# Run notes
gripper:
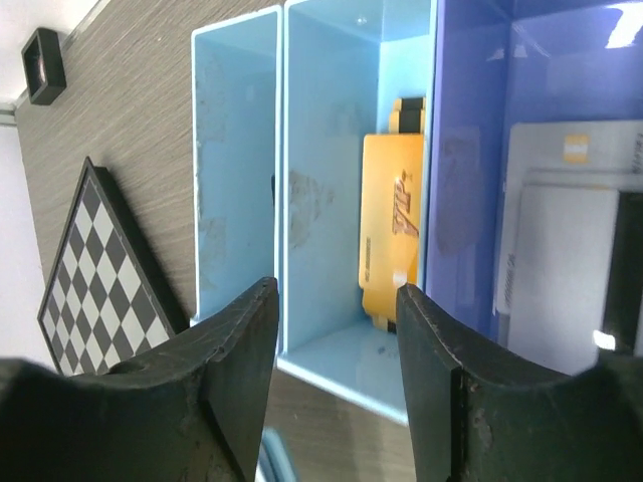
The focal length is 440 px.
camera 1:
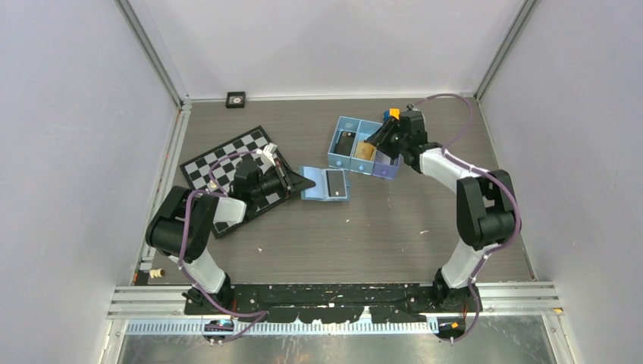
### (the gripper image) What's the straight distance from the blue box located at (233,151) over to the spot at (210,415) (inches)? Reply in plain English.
Straight-line distance, the blue box located at (233,151) to the spot at (210,415): 8.2 inches.

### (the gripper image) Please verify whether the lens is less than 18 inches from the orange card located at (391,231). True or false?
True

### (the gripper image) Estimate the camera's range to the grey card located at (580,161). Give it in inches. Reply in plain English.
The grey card located at (580,161) is at a depth of 6.6 inches.

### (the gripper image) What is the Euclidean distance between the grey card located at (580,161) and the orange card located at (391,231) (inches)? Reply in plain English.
The distance of the grey card located at (580,161) from the orange card located at (391,231) is about 3.7 inches.

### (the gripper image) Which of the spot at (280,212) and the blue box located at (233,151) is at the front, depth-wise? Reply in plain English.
Between the spot at (280,212) and the blue box located at (233,151), the one closer to the camera is the spot at (280,212).

